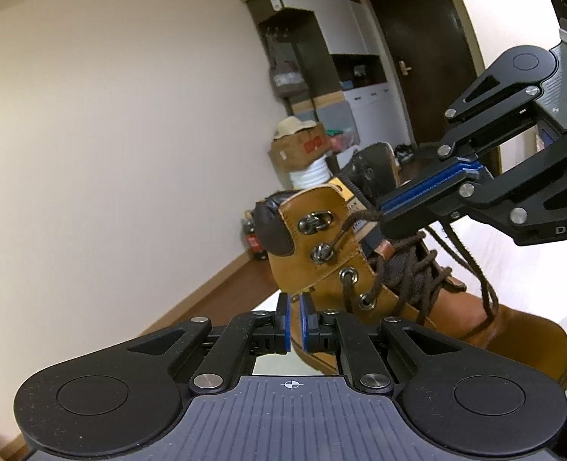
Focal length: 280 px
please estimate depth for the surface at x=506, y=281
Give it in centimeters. About 27 centimeters.
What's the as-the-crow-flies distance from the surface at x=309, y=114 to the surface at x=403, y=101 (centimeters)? About 153 centimeters.
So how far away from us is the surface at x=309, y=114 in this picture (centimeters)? About 242 centimeters.
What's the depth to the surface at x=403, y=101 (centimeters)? About 307 centimeters.
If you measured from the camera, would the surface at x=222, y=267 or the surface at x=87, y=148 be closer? The surface at x=87, y=148.
